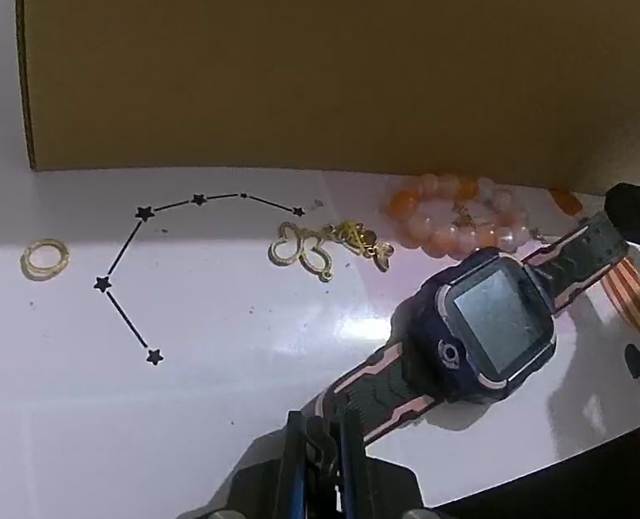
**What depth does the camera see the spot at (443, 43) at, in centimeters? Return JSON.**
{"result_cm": 13.9}

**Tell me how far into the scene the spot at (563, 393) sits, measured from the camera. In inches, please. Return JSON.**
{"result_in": 6.2}

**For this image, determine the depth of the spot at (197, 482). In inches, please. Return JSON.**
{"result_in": 4.2}

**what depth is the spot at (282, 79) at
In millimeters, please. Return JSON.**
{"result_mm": 139}

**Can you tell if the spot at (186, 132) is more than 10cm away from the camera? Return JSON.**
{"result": true}

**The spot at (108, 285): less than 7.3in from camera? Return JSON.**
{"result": true}

